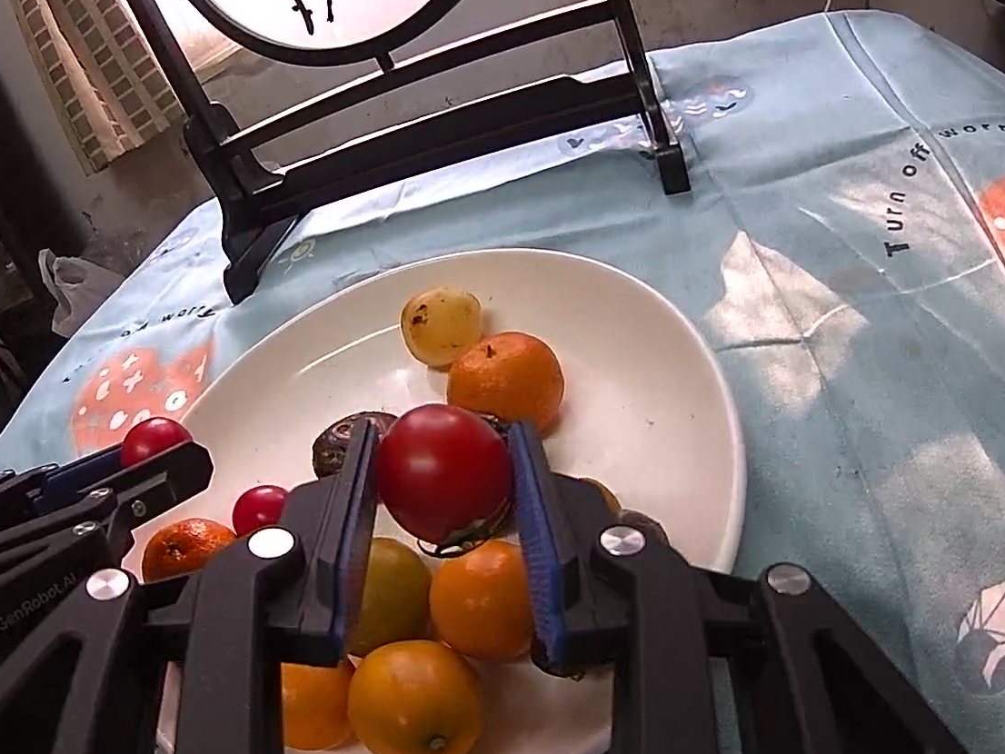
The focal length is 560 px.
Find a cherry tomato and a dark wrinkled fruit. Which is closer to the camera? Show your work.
Cherry tomato: pixel (442, 467), depth ~ 11.2 cm
Dark wrinkled fruit: pixel (331, 442), depth ~ 21.5 cm
Depths: 11.2 < 21.5
Closer: cherry tomato
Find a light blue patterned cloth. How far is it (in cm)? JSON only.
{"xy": [891, 242], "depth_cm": 19.3}
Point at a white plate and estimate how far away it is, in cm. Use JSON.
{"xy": [649, 418], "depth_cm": 19.1}
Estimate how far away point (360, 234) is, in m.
0.42
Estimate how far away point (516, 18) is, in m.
0.90
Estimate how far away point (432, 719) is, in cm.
10.4
